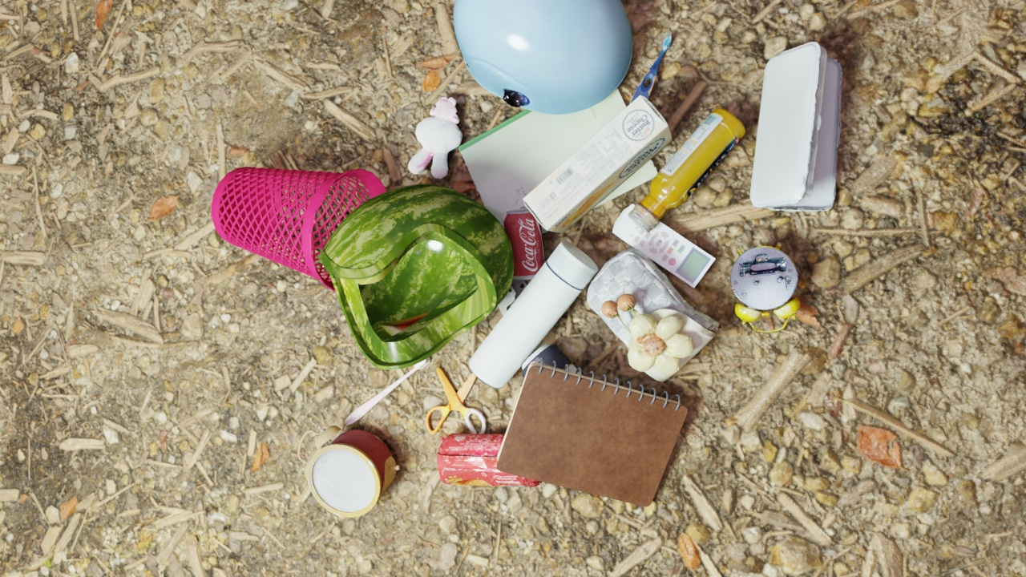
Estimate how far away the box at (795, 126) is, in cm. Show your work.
Edge pixels: (805, 43), (791, 211)
Real size ≈ 22.2 cm
Size in the image = √((805 - 791)² + (211 - 43)²) = 169 px
Focal length ≈ 740 px
Depth = focal length · real size / size in the image = 740 · 22.2 / 169 = 97.2 cm
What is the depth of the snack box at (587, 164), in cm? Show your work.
Edge pixels: (538, 221), (660, 114)
Real size ≈ 22.2 cm
Size in the image = √((660 - 538)² + (221 - 114)²) = 162 px
Depth = focal length · real size / size in the image = 740 · 22.2 / 162 = 101.4 cm
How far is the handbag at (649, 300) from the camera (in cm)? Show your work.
Edge pixels: (601, 266), (695, 354)
Real size ≈ 17.2 cm
Size in the image = √((695 - 601)² + (354 - 266)²) = 129 px
Depth = focal length · real size / size in the image = 740 · 17.2 / 129 = 98.7 cm
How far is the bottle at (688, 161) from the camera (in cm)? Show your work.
Edge pixels: (734, 115), (638, 222)
Real size ≈ 19.3 cm
Size in the image = √((734 - 638)² + (222 - 115)²) = 144 px
Depth = focal length · real size / size in the image = 740 · 19.3 / 144 = 99.2 cm
